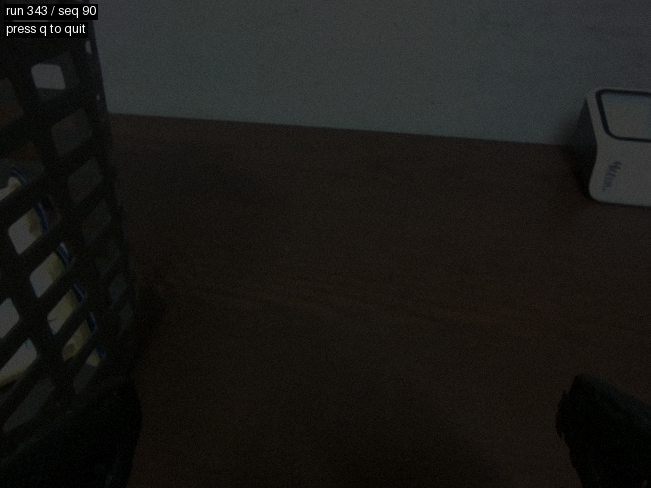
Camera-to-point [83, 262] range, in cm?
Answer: 21.6 cm
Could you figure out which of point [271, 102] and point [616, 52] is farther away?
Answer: point [271, 102]
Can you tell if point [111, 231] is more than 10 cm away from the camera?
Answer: yes
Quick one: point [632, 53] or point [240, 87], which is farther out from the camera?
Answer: point [240, 87]
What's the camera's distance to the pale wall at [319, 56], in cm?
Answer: 56.0 cm
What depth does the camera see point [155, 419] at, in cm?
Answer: 26.6 cm
